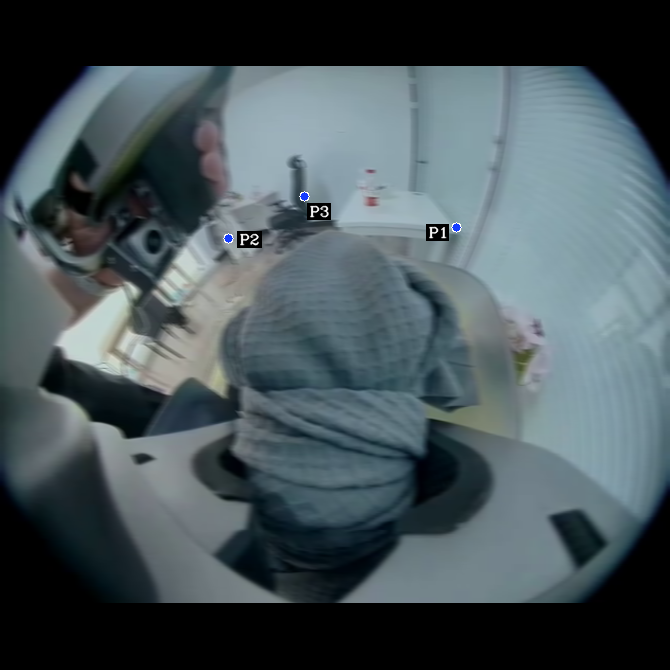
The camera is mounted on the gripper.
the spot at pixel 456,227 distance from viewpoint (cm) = 60
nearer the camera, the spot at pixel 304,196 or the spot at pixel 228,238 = spot at pixel 304,196
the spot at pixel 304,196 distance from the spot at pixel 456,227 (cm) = 191
